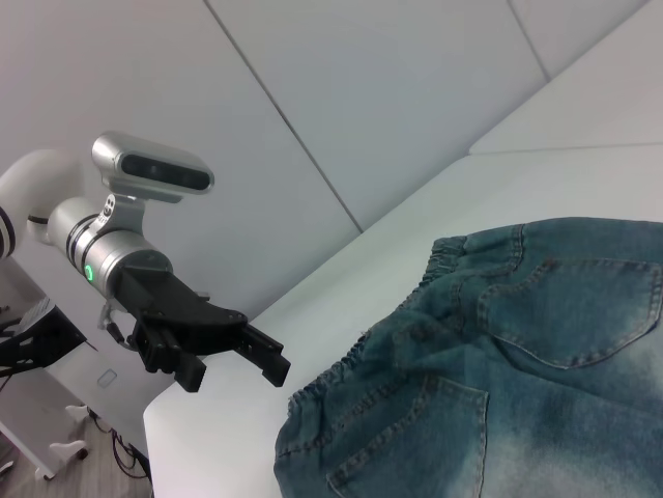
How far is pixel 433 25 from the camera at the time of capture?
94.5cm

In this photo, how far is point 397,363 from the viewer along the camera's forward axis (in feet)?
1.774

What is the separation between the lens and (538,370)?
444mm

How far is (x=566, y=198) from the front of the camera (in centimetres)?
63.9

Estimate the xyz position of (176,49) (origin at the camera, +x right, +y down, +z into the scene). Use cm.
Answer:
(-21.1, -26.2, 82.5)

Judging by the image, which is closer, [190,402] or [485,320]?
[485,320]

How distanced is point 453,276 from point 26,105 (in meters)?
0.558

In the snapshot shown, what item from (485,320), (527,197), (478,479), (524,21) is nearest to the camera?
(478,479)

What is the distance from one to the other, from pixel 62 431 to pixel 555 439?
3332 millimetres

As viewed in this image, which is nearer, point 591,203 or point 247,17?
point 591,203

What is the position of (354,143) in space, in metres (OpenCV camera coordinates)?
(0.024, -0.160, 0.936)

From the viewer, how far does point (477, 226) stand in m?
0.713

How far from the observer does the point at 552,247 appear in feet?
1.823

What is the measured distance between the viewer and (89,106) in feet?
2.627

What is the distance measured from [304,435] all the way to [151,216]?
0.433 metres

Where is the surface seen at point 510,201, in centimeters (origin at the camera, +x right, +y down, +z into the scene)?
(19.5, -5.5, 71.6)

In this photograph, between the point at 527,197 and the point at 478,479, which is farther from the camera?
the point at 527,197

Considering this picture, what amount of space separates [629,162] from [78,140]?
0.645 metres

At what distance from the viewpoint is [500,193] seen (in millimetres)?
755

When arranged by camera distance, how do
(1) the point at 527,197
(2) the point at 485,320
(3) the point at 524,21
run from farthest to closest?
1. (3) the point at 524,21
2. (1) the point at 527,197
3. (2) the point at 485,320

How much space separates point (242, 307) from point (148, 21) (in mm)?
403

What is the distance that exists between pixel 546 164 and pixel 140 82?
0.520 meters

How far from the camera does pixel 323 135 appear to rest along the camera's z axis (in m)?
0.917
